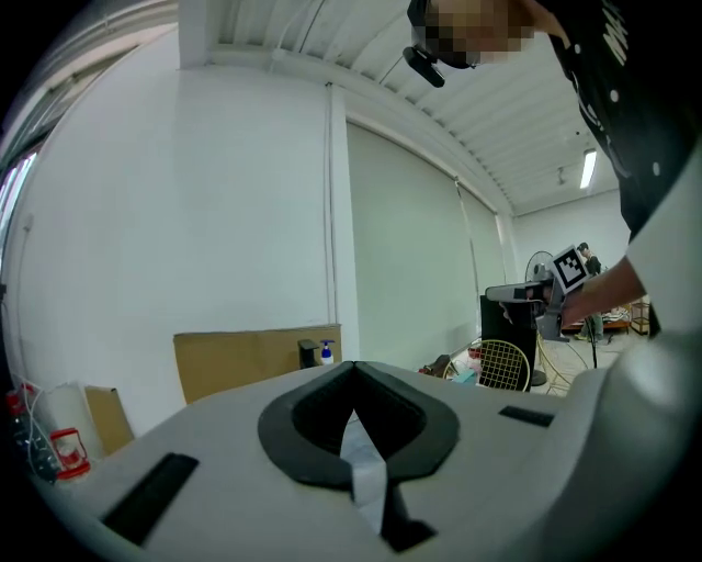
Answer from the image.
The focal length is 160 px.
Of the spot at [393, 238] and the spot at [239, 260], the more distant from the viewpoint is the spot at [393, 238].
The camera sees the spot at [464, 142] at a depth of 60.3 inches.
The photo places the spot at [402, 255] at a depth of 45.3 inches.
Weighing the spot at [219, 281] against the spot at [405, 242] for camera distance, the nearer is the spot at [219, 281].
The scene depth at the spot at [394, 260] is 43.6 inches.
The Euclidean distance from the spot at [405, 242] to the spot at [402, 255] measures 4.6 inches.
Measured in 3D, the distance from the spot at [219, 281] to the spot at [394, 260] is 38.6 inches.
